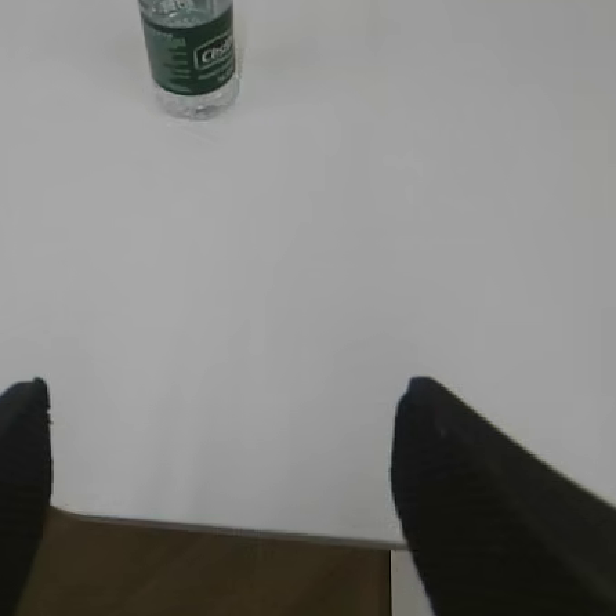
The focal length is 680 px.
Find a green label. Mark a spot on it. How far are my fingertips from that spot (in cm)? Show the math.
Where the fingertips would meet: at (215, 401), depth: about 12.1 cm
Green label: at (189, 57), depth: about 45.2 cm
Ahead = object depth - fingertip depth = 45.2 - 12.1 = 33.1 cm
Right of the fingertips: about -2.0 cm
Down from the fingertips: about -16.0 cm
Distance = sqrt(ahead^2 + right^2 + down^2) = sqrt(33.1^2 + (-2.0)^2 + (-16.0)^2) = 36.8 cm
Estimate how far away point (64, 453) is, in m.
0.366
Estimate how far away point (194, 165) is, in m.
0.477
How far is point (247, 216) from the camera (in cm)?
44.6
